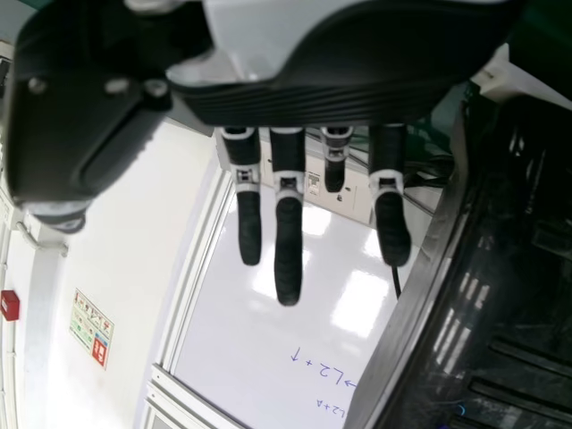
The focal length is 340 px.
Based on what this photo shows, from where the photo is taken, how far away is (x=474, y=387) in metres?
0.062

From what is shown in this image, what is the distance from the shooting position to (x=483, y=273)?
0.208 feet

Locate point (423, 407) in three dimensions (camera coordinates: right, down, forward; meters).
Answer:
(0.026, 0.043, 0.066)

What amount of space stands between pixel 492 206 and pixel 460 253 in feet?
0.039

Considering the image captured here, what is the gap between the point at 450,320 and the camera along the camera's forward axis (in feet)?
0.215

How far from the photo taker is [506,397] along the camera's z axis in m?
0.058

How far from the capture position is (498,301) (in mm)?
62

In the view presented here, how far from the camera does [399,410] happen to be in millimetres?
68

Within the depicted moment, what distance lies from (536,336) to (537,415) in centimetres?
1.9

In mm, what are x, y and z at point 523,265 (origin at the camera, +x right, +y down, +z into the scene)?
(44, 10, 60)

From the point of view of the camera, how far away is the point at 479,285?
6.4cm

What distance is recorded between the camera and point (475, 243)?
0.065m

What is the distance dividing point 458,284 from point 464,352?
15mm

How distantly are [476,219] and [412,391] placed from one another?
0.132 feet

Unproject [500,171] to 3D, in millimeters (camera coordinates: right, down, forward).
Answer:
(41, -9, 64)

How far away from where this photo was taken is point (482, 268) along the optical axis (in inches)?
2.51
